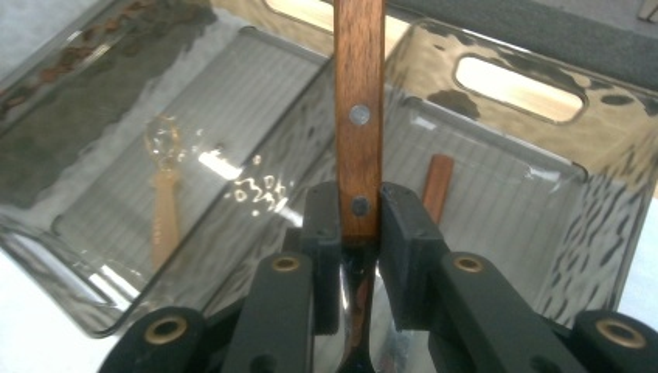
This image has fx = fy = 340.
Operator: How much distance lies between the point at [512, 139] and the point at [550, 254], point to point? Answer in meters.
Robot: 0.091 m
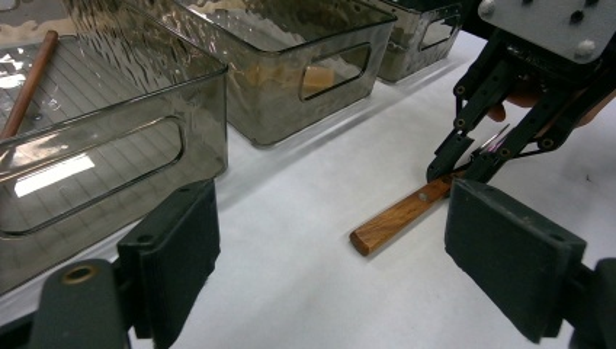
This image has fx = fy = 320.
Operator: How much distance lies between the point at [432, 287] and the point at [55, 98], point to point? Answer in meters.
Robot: 0.305 m
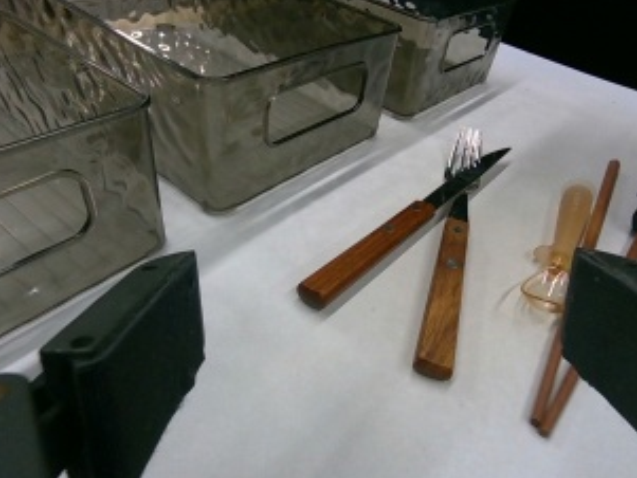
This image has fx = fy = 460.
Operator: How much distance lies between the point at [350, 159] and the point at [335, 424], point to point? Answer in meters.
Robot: 0.185 m
